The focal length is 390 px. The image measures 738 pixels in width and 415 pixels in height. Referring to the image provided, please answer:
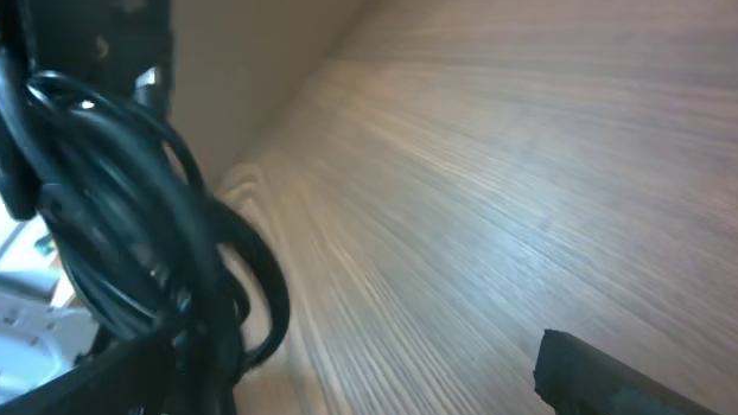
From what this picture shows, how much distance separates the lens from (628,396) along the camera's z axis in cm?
6.7

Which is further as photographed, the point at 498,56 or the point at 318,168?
the point at 318,168

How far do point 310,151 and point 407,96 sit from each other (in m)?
0.204

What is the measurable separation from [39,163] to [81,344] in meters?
0.350

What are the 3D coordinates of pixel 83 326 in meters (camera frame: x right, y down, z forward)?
(-0.273, 0.114, 0.359)

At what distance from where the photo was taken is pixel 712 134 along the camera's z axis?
0.852 feet

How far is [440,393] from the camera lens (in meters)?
0.288

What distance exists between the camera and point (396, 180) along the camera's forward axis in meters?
0.458

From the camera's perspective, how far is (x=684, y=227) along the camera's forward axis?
242 millimetres

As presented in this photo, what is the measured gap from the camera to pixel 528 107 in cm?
38.2

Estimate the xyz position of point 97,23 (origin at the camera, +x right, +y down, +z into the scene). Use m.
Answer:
(-0.099, -0.068, 0.137)

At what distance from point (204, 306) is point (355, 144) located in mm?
484

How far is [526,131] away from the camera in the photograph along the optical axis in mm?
367

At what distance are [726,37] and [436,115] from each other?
0.261 meters

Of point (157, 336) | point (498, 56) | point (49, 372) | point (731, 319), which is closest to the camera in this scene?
point (157, 336)

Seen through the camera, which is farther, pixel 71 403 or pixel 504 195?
pixel 504 195

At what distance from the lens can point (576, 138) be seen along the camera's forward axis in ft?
1.074

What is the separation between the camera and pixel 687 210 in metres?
0.246

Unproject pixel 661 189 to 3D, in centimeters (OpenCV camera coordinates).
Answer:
(19.8, -1.3, 26.2)

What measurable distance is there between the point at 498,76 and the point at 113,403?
17.76 inches

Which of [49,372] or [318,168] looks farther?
[318,168]

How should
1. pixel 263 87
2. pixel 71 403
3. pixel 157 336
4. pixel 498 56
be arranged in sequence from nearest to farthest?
pixel 71 403, pixel 157 336, pixel 498 56, pixel 263 87

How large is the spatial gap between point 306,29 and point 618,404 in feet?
2.966
